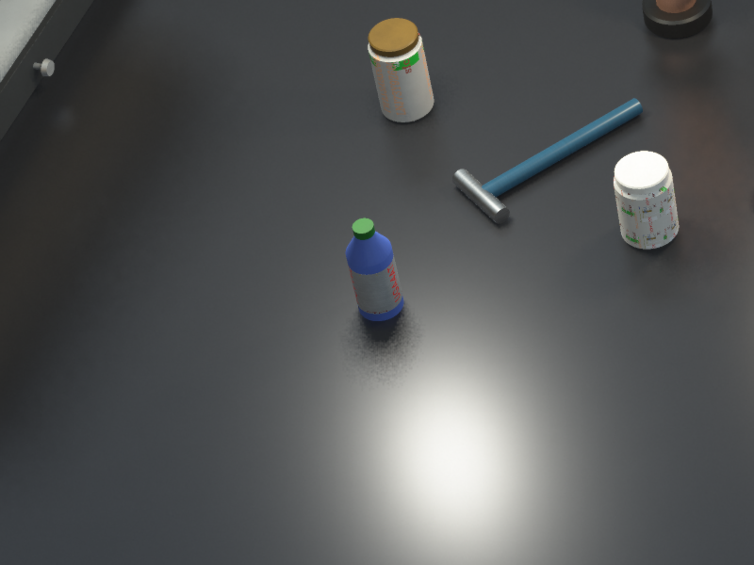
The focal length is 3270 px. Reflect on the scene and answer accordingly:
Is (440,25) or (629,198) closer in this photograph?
(629,198)

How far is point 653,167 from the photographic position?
4.558 meters

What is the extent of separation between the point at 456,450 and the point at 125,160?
0.822m

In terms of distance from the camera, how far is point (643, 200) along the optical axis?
4.545 m

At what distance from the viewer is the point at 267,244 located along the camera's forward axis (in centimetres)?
475.4

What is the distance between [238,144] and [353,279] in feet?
1.444

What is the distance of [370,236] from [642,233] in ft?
1.274

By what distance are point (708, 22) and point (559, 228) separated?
466 mm

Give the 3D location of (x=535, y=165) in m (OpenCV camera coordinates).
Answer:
(0.231, -0.170, 4.748)

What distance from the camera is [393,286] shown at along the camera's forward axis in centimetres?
457.7

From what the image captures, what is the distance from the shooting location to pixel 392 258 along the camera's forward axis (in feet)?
14.942

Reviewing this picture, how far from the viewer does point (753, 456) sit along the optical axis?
14.176 feet

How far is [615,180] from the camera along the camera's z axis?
4561mm

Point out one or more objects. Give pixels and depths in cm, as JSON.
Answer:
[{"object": "jar", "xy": [400, 70], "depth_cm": 480.8}]

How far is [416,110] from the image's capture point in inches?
191.70

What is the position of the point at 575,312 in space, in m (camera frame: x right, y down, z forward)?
(0.277, 0.041, 4.558)
